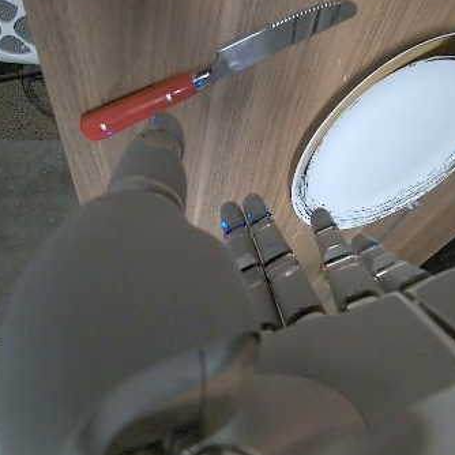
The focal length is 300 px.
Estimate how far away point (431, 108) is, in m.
0.329
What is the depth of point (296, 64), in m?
0.242
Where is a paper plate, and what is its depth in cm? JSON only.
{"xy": [401, 131], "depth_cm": 34.3}
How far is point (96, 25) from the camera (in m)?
0.181
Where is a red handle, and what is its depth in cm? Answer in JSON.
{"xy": [134, 108], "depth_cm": 21.7}
